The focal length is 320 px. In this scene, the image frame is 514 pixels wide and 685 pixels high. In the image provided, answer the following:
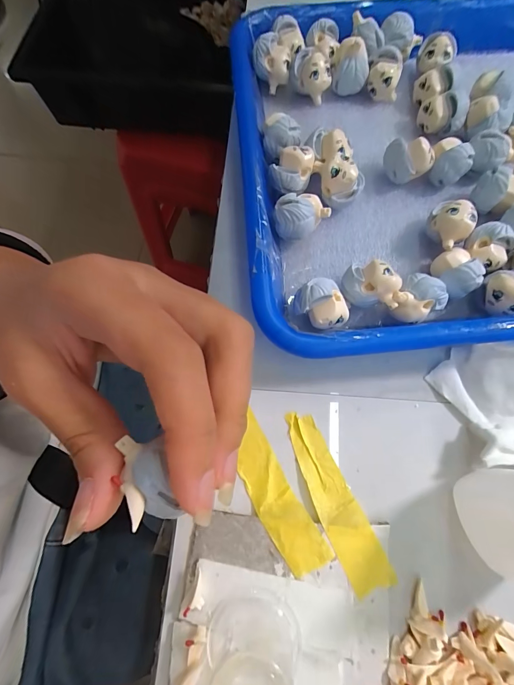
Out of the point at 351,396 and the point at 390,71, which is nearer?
the point at 351,396

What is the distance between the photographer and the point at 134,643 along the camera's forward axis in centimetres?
27.0

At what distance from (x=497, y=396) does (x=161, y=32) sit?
0.74 metres

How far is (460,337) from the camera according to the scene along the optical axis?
0.15 m

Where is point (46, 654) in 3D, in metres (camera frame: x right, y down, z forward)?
(-0.162, 0.241, 0.248)

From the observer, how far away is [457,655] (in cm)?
13.1

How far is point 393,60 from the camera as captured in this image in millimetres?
206

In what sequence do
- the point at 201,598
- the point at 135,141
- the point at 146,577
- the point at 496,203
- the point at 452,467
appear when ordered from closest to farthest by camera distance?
the point at 201,598 < the point at 452,467 < the point at 496,203 < the point at 146,577 < the point at 135,141

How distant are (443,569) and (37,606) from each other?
28.5 centimetres

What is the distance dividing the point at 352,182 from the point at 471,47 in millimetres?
179

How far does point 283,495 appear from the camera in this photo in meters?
0.15

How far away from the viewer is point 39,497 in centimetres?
24.5

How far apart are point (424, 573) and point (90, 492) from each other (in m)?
0.15

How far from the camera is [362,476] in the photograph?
0.16m

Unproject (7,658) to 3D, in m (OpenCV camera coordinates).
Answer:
(-0.175, 0.223, 0.228)

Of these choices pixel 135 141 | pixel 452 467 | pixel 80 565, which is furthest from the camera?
pixel 135 141

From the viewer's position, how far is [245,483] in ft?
0.51

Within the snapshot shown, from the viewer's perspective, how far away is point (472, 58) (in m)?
0.23

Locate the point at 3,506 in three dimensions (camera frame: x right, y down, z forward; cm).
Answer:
(-17.0, 11.1, 21.9)

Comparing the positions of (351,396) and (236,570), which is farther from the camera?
(351,396)

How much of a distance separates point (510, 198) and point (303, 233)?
0.12m

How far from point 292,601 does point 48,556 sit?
0.21 m

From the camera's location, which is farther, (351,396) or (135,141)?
(135,141)
